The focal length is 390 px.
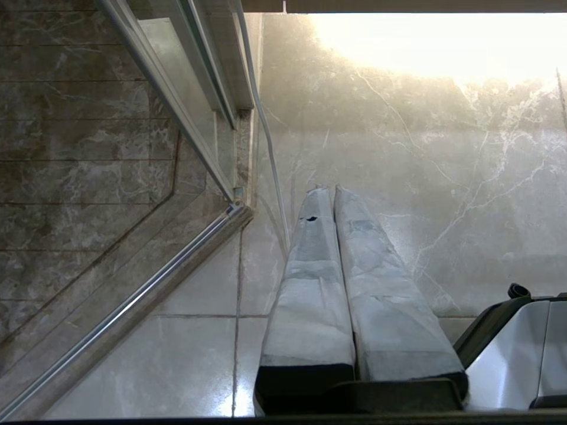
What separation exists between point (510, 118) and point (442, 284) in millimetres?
316

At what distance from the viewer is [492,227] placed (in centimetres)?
58.9

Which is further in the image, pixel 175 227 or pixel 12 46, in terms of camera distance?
pixel 12 46

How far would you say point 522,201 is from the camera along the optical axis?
1.967ft

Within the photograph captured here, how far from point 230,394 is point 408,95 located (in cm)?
55.3

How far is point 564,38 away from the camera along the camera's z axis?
684 mm

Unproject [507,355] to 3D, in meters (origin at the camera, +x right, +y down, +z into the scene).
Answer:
(0.206, 0.132, 0.345)

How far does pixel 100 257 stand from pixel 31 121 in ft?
0.868

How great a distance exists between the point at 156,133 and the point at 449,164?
1.574ft

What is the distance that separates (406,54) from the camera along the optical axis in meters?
0.683

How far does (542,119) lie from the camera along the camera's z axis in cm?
64.1

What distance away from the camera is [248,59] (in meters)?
0.519

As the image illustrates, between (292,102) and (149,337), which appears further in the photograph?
(292,102)

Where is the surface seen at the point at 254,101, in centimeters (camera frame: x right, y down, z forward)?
(-4.7, -17.5, 61.2)

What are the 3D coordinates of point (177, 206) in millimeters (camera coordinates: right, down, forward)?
(-163, -8, 588)

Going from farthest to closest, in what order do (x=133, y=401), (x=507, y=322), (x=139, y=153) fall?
(x=139, y=153)
(x=133, y=401)
(x=507, y=322)

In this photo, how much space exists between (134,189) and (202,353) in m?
0.268

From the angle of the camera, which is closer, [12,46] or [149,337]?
[149,337]

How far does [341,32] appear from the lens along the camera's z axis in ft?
2.290

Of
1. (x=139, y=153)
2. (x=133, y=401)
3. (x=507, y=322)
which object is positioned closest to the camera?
(x=507, y=322)

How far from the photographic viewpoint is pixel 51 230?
0.580 meters

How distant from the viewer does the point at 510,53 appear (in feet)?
2.225

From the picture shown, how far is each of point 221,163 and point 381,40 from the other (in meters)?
0.388
